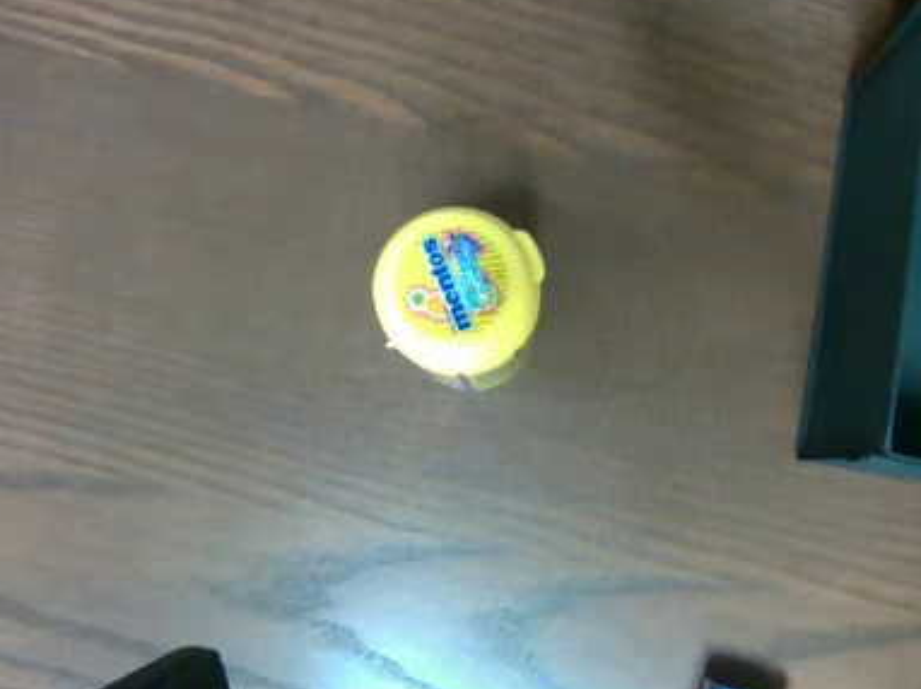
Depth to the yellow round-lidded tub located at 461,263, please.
259 millimeters.
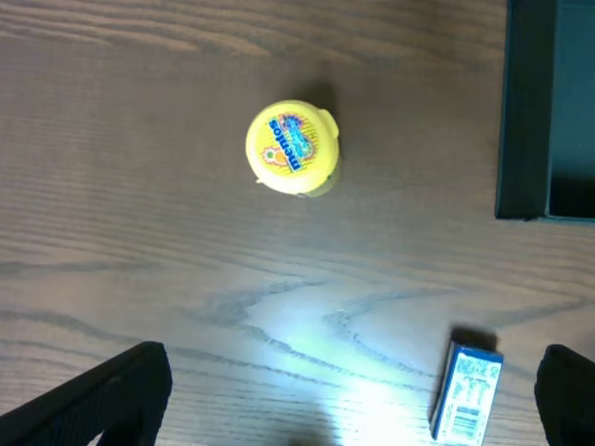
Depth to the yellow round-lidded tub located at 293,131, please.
239 millimeters.
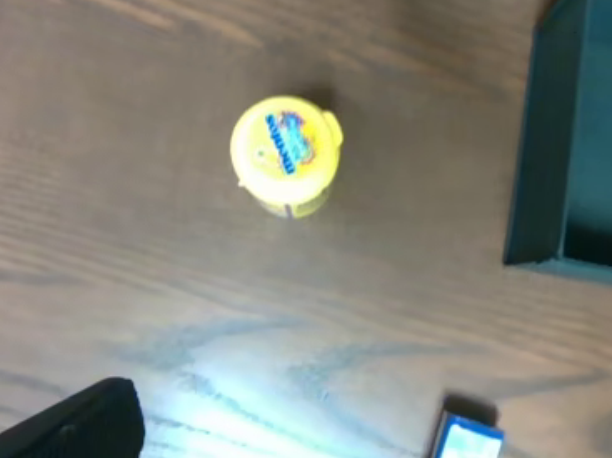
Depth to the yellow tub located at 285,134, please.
278 millimeters.
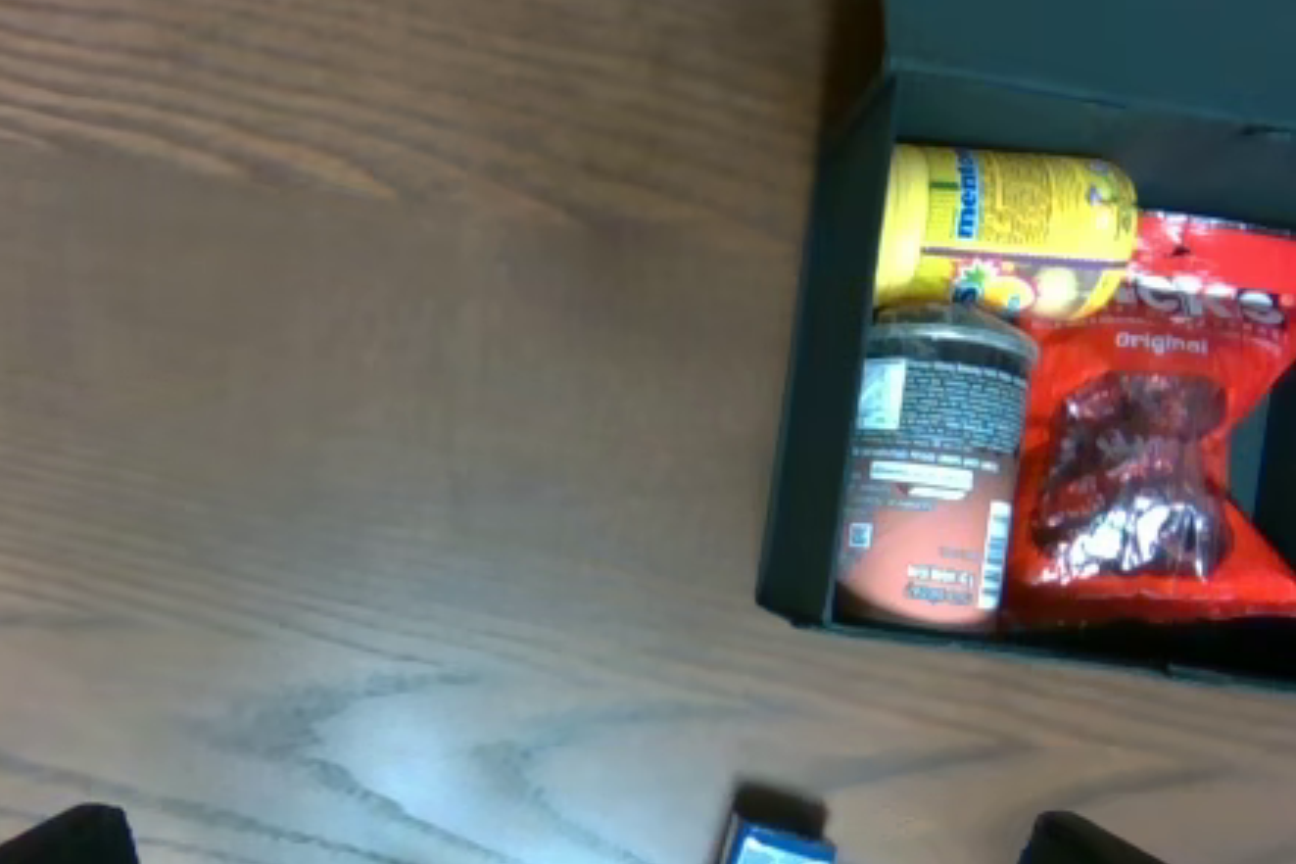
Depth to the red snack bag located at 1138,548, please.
335 millimeters.
